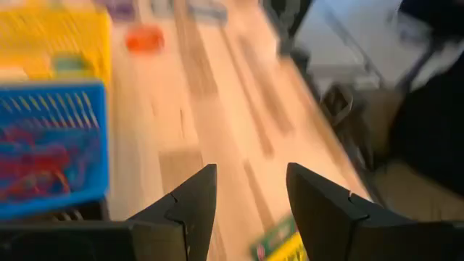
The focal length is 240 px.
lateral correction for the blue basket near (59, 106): 179 millimetres left
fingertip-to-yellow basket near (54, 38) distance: 315 millimetres
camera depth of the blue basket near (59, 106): 225 millimetres
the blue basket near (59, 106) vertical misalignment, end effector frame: 3 millimetres up
